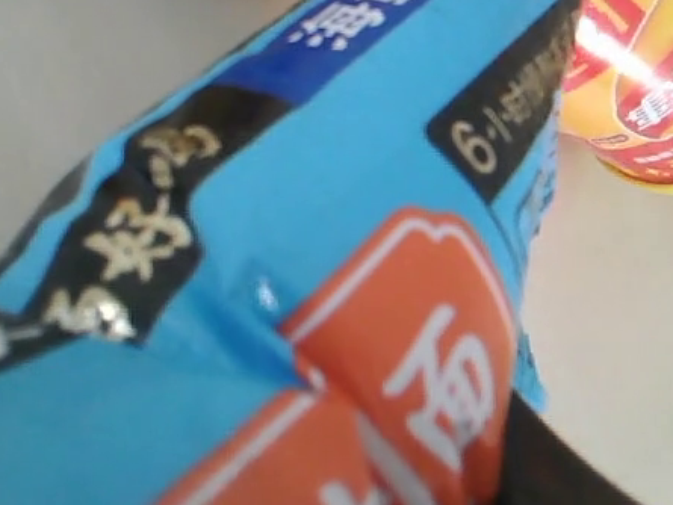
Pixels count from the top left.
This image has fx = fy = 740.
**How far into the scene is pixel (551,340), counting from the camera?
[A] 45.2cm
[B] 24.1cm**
B

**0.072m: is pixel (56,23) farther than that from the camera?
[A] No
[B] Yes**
B

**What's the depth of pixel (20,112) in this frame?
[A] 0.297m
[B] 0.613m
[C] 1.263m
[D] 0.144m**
D

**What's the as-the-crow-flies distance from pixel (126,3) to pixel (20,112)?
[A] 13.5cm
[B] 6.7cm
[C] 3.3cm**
C

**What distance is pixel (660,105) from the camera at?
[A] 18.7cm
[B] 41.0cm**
A

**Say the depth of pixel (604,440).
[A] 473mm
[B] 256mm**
B

